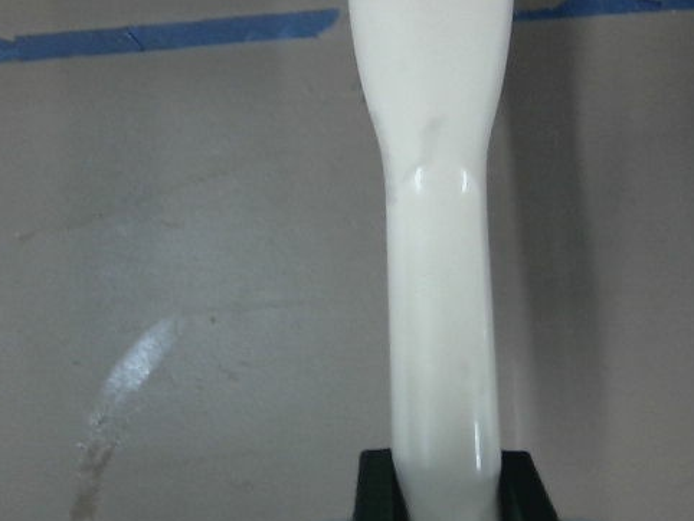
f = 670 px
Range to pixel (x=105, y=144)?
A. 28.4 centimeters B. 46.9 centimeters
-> A
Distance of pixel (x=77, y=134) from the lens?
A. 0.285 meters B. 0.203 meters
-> A
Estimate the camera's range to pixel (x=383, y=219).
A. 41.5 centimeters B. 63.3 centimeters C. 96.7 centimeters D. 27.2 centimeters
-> D
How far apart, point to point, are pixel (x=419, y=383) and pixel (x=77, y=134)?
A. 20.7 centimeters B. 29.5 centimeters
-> A
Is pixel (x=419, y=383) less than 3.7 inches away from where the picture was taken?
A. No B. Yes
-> A
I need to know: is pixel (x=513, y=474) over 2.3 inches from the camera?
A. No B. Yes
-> B
